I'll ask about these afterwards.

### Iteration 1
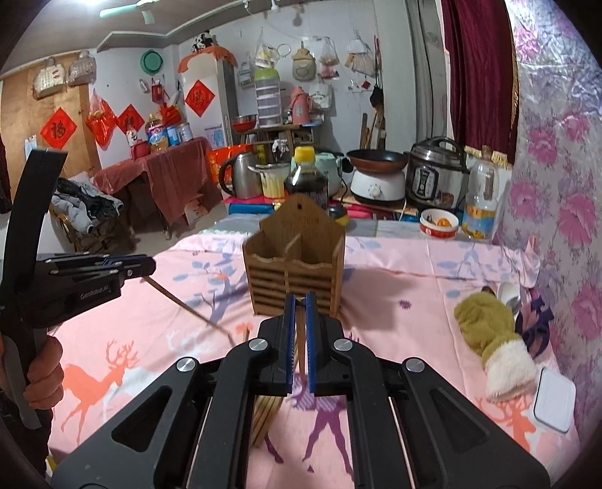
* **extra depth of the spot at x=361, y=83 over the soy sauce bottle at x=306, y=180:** 151cm
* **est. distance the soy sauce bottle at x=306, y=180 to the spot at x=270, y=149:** 190cm
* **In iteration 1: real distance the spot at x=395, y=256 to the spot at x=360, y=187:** 43cm
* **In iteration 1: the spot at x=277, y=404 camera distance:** 23cm

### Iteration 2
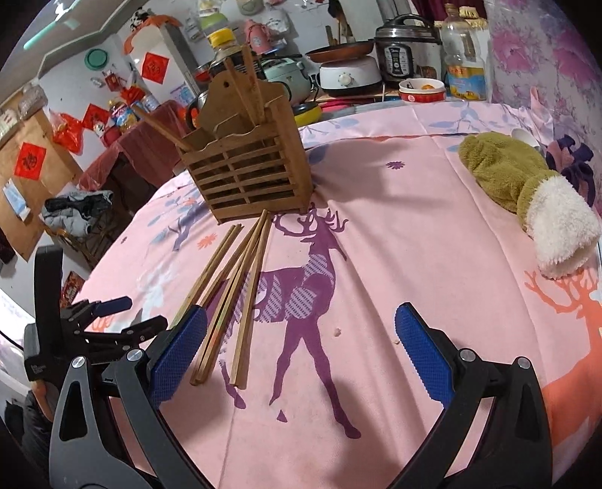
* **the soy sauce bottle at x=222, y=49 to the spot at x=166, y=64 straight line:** 234cm

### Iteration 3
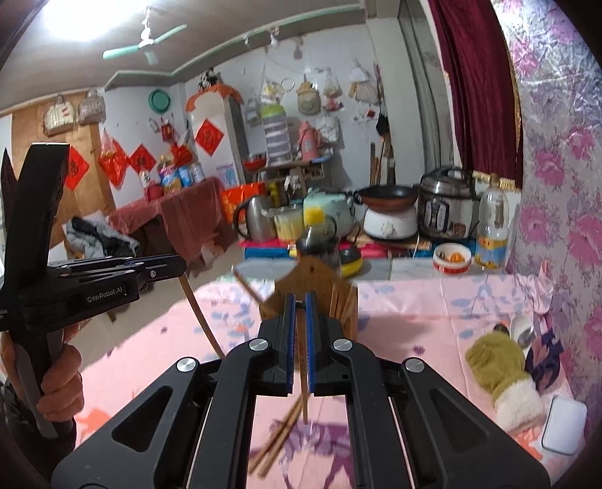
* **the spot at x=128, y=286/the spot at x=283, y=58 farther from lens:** the spot at x=283, y=58
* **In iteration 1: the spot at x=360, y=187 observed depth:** 86cm

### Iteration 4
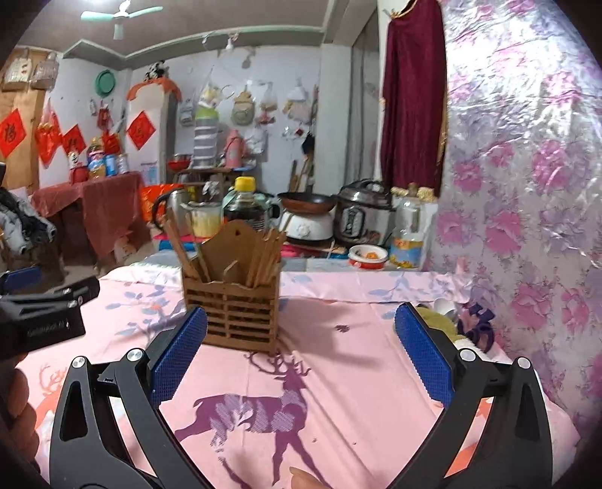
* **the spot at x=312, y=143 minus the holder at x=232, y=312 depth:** 192cm
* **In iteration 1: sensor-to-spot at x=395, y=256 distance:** 51cm
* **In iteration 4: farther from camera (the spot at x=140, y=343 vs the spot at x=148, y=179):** the spot at x=148, y=179
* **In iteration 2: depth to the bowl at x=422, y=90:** 39cm
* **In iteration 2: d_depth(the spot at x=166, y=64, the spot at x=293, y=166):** 126cm
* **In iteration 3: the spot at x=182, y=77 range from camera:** 220cm
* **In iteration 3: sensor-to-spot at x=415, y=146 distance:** 186cm
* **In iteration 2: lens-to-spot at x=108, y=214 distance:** 142cm
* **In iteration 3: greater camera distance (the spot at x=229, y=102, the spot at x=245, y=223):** the spot at x=229, y=102
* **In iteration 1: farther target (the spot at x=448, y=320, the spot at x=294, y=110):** the spot at x=294, y=110
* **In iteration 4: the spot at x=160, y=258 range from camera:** 74cm
